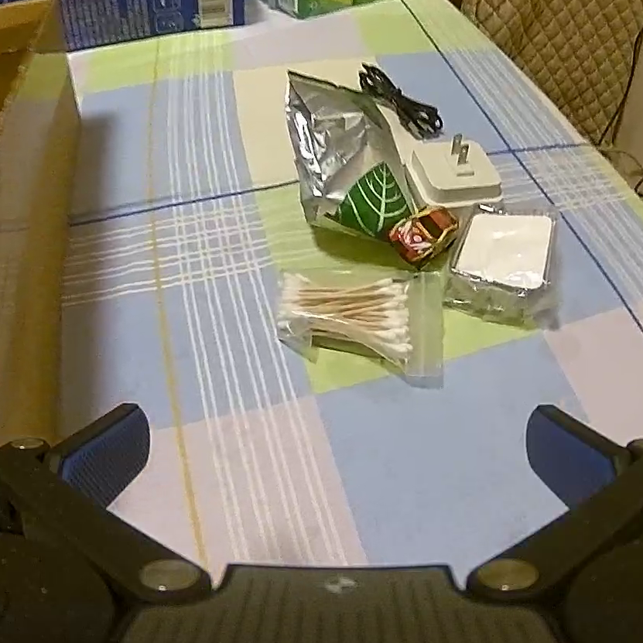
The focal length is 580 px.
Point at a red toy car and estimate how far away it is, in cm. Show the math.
Pixel: (425, 237)
Edges: (413, 215), (439, 255)
Size in the image = sqrt((439 - 413)**2 + (255 - 215)**2) = 48 px
True size ~ 3.0 cm
Depth = focal length * true size / size in the image = 580 * 3.0 / 48 = 36.2 cm
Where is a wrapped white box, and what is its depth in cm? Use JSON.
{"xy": [502, 252], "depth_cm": 34.7}
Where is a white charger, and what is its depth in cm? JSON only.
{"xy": [452, 167], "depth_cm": 40.8}
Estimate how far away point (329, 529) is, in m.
0.26
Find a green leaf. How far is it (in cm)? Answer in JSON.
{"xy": [347, 152], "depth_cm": 40.1}
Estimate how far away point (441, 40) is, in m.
0.60
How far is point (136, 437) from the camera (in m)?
0.12
